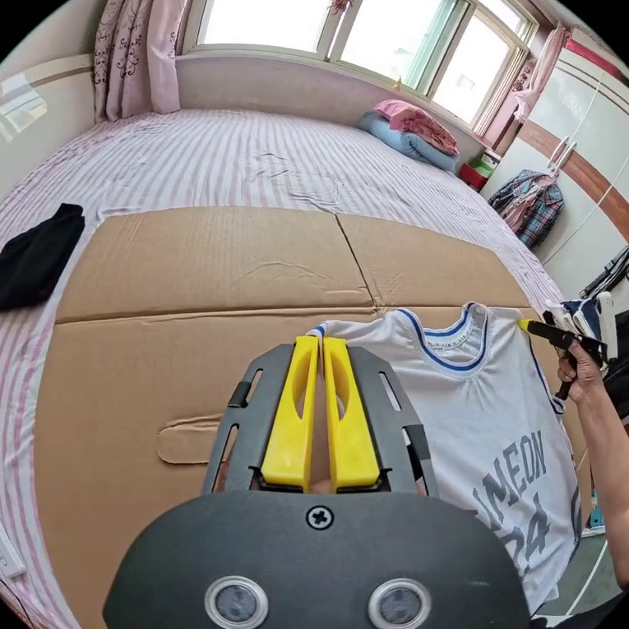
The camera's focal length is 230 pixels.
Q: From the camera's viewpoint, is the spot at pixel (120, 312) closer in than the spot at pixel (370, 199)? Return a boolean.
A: true
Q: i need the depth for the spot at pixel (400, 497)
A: approximately 45 millimetres
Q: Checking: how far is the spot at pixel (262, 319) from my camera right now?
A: approximately 272 millimetres
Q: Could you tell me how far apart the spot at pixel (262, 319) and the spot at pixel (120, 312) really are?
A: approximately 185 millimetres
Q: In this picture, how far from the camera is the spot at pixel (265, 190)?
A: approximately 493 millimetres
